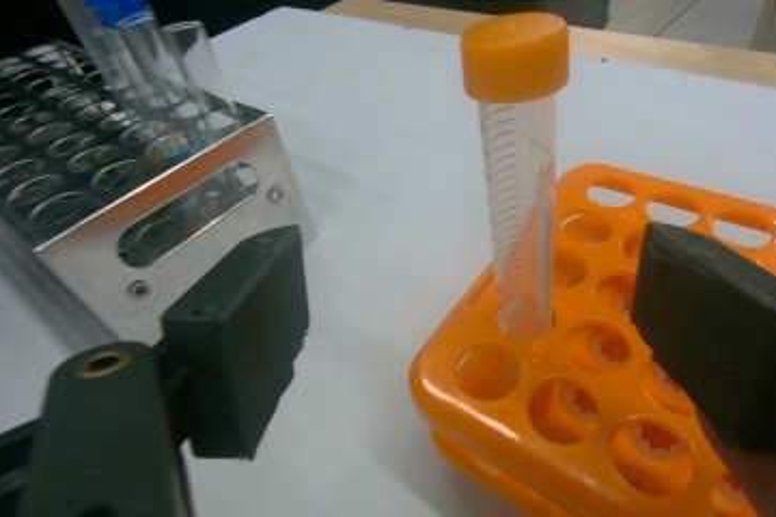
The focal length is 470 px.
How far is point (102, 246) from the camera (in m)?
0.170
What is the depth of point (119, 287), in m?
0.181
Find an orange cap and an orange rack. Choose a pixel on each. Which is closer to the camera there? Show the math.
Orange cap: pixel (516, 44), depth ~ 8.5 cm
Orange rack: pixel (559, 414), depth ~ 12.4 cm
Depths: 8.5 < 12.4
Closer: orange cap
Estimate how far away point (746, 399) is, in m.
0.072
